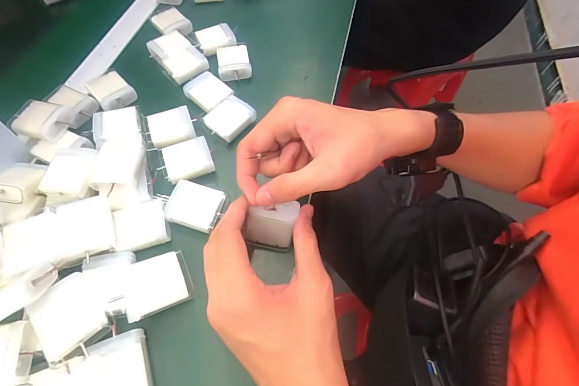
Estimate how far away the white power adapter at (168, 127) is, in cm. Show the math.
Edge pixels: (148, 133), (192, 120)
True size ≈ 5.2 cm
Size in the image = √((192 − 148)² + (133 − 120)²) = 46 px
Focal length ≈ 320 px
Depth = focal length × true size / size in the image = 320 × 5.2 / 46 = 36.2 cm
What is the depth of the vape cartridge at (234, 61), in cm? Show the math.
Edge pixels: (234, 45), (234, 81)
True size ≈ 4.7 cm
Size in the image = 81 − 45 = 36 px
Depth = focal length × true size / size in the image = 320 × 4.7 / 36 = 41.8 cm
